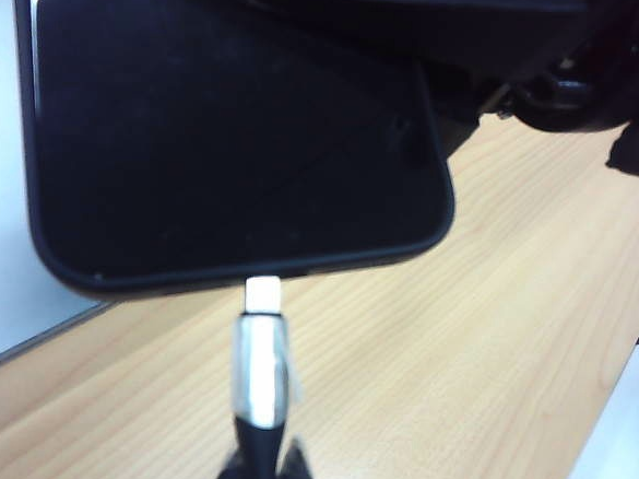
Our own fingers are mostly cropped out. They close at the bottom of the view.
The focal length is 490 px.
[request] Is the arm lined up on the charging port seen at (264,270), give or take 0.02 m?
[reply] no
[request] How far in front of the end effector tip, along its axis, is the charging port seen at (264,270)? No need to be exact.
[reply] Around 1 cm forward.
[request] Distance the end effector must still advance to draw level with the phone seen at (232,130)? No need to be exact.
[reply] About 3 cm along the axis.
